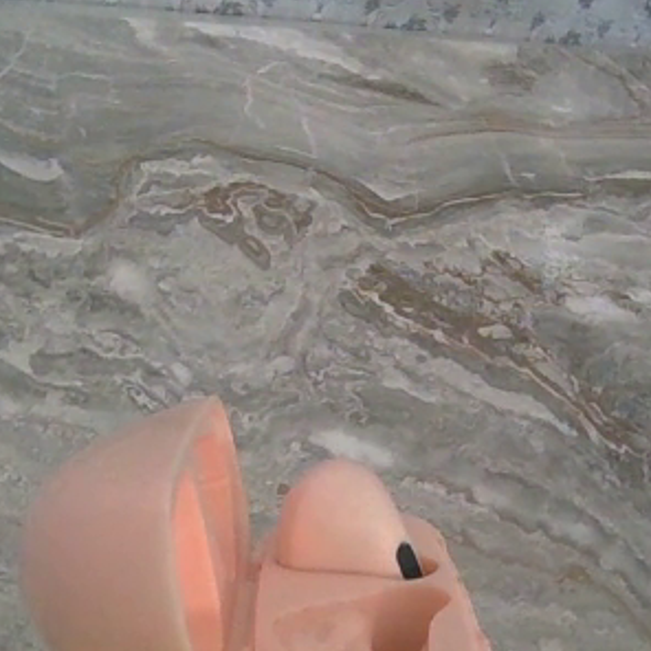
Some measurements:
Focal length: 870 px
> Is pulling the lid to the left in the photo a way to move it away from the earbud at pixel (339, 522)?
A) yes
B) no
A)
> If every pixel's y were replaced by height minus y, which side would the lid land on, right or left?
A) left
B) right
A)
